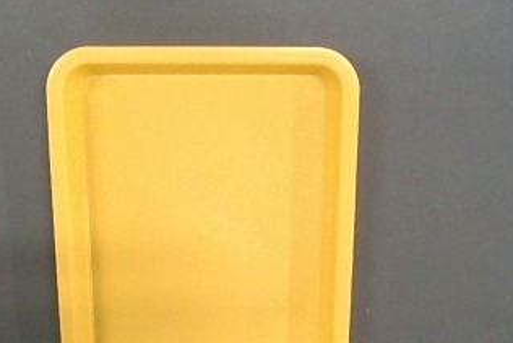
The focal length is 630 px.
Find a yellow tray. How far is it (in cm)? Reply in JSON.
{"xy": [200, 225], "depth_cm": 58.3}
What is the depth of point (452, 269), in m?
0.588
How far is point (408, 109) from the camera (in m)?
0.559
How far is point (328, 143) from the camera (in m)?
0.561
